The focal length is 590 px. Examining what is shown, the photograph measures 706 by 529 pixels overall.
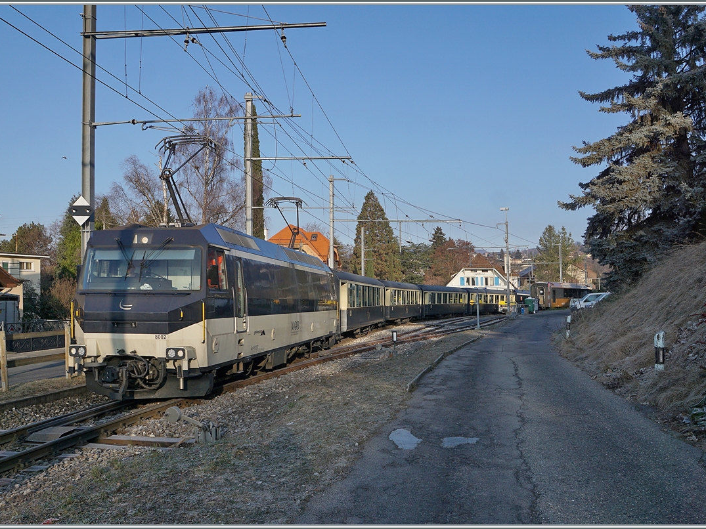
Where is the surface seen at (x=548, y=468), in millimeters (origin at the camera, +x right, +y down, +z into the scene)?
(2004, 2097, 6129)

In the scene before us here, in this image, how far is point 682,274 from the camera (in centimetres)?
1499

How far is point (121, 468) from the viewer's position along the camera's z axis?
259 inches

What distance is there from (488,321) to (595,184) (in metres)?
18.6

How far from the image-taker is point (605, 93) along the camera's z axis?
2413 centimetres

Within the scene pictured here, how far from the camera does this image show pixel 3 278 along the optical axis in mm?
25337

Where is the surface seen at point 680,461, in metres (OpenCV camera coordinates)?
(3.44, 2.07, 6.29)

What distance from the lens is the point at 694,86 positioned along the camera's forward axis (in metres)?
21.1

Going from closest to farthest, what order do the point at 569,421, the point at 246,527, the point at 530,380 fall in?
the point at 246,527 → the point at 569,421 → the point at 530,380

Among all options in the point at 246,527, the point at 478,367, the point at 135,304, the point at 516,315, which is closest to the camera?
the point at 246,527

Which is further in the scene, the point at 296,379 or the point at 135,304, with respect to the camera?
the point at 296,379

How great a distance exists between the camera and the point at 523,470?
6066 mm

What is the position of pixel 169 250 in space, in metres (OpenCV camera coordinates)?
(-3.25, -0.25, 10.48)

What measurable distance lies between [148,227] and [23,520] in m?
6.46

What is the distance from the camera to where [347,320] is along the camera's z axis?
2506 cm

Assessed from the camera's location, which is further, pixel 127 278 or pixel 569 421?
pixel 127 278

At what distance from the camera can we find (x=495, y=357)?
56.8ft

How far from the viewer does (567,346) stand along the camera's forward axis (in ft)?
63.5

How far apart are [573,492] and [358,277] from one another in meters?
22.2

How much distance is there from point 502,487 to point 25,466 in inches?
220

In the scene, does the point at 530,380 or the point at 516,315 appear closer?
the point at 530,380

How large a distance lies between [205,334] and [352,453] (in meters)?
4.25

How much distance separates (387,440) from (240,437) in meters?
2.23
